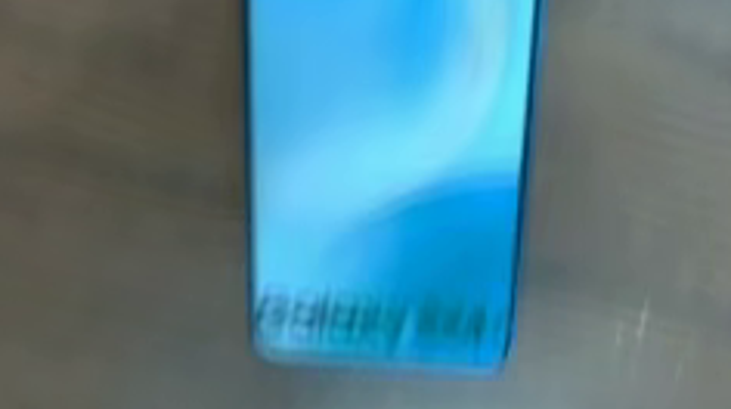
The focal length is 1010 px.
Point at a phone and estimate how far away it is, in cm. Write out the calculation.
Position in the image: (394, 69)
Edge pixels: (246, 80), (534, 80)
Span in pixels = 534 - 246 = 288 px
Physical span ≈ 7.4 cm
Depth = focal length * physical span / span in pixels = 1010 * 7.4 / 288 = 26.0 cm
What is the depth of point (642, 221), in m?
0.28
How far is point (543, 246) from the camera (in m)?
0.28
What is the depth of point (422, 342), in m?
0.28
